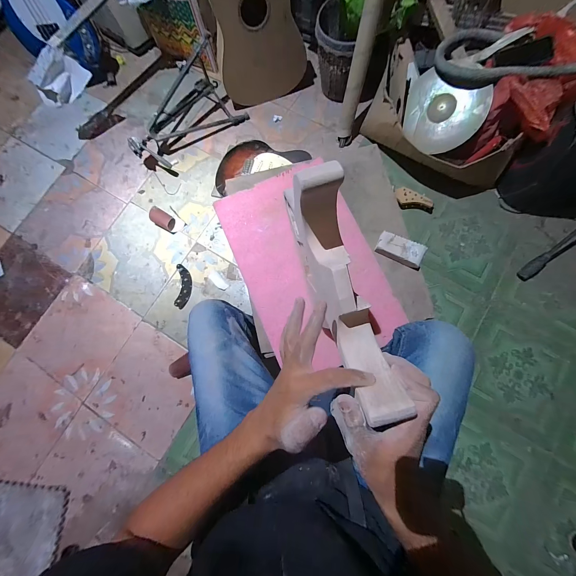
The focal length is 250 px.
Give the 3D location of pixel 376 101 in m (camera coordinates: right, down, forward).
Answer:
(0.369, -0.774, 1.050)

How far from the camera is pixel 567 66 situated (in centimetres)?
81.1

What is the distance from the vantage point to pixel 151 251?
113.6cm

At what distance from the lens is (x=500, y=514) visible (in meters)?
0.868

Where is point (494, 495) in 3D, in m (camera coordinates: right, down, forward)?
(0.723, 0.725, 0.883)

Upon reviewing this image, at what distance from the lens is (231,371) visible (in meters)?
0.500

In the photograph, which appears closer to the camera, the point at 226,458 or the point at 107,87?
the point at 226,458

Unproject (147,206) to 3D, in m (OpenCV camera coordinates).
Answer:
(-0.652, -0.377, 1.168)

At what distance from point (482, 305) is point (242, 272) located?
3.163 feet

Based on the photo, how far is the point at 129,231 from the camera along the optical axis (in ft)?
3.789

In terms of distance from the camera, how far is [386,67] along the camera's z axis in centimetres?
97.8

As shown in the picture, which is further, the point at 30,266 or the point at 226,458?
the point at 30,266

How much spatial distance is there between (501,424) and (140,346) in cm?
142.4

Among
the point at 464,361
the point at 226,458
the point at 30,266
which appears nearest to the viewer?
the point at 226,458

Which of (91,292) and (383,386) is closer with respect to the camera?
(383,386)

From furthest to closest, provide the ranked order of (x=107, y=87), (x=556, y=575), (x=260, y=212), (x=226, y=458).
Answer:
(x=107, y=87) → (x=556, y=575) → (x=260, y=212) → (x=226, y=458)

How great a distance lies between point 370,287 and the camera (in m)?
0.635

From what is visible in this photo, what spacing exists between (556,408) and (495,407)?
0.213 m

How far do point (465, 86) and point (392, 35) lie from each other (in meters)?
0.325

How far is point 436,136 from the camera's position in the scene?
3.093ft

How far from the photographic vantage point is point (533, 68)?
33.19 inches

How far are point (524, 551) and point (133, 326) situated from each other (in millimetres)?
1634

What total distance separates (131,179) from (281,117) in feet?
2.525
